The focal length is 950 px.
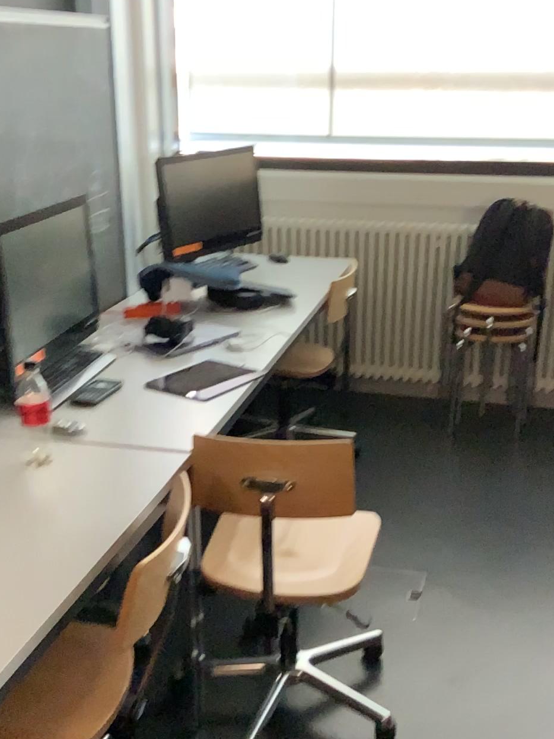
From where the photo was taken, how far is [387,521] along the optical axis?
3.36 meters

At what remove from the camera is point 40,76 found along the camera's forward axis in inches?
109

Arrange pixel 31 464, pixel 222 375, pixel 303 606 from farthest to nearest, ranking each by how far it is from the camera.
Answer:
pixel 222 375 > pixel 303 606 > pixel 31 464

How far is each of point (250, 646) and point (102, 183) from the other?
1.59 m

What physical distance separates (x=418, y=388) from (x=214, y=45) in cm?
188

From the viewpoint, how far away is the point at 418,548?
315 centimetres

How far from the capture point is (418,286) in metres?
4.37

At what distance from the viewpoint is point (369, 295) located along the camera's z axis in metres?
4.45

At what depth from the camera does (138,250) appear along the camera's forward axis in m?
3.54

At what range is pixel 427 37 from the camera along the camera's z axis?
169 inches

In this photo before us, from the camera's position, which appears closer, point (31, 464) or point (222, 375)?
point (31, 464)

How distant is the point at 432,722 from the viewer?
7.54 feet

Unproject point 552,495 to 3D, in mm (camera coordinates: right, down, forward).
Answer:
(1034, 472, 3531)

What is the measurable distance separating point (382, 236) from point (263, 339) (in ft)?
5.46

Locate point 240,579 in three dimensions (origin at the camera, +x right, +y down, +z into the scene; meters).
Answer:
(-0.09, 0.50, 2.21)

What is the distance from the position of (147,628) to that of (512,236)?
7.90ft

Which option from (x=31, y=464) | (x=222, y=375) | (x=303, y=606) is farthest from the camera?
(x=222, y=375)

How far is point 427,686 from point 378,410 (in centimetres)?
208

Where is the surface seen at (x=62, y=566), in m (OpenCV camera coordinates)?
(-0.37, 0.34, 1.61)

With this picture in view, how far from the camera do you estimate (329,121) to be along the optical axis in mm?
4519

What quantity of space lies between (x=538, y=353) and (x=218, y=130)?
1.82m
